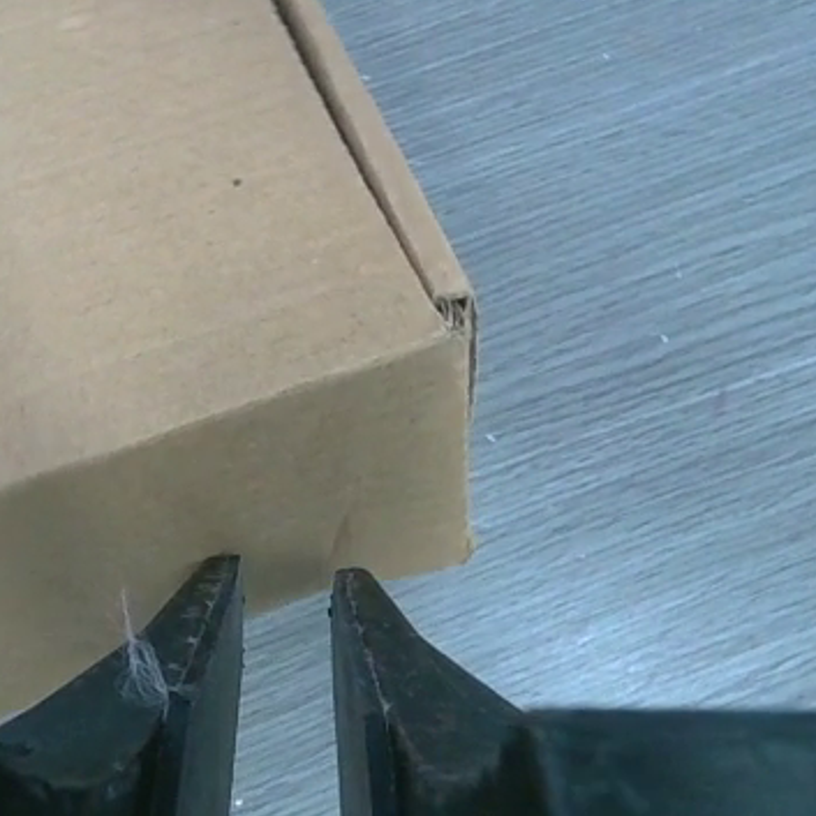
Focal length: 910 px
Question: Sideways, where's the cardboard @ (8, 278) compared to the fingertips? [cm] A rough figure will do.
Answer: Taken left-right from the claw, the cardboard @ (8, 278) is located 4 cm left.

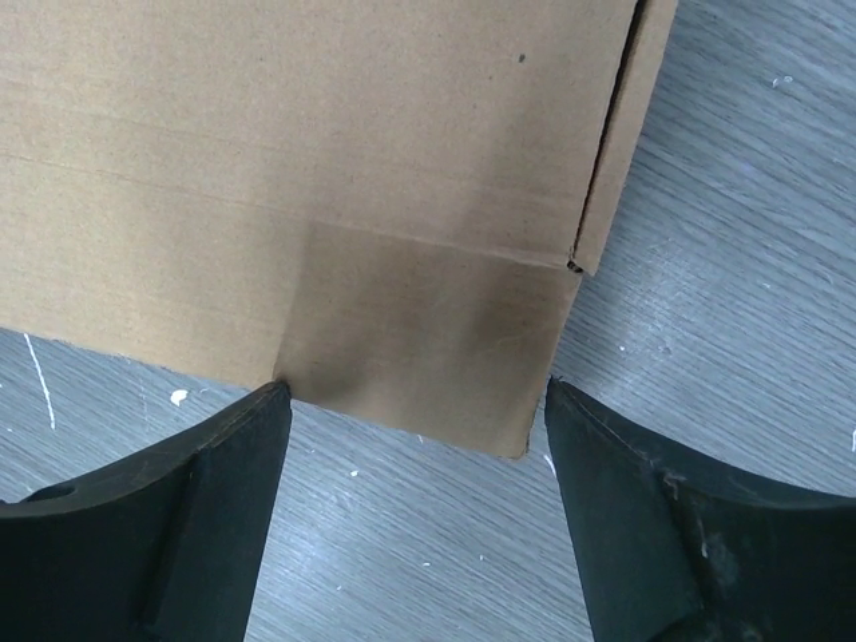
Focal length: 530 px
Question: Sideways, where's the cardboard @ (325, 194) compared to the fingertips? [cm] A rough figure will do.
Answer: Taken left-right from the claw, the cardboard @ (325, 194) is located 2 cm left.

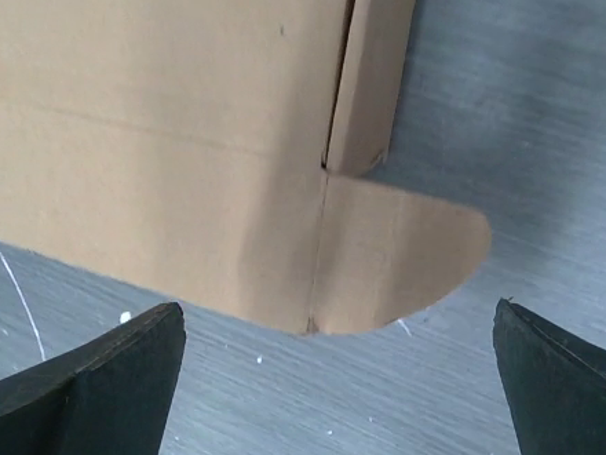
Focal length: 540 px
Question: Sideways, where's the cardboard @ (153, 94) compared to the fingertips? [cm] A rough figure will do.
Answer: Taken left-right from the claw, the cardboard @ (153, 94) is located 6 cm left.

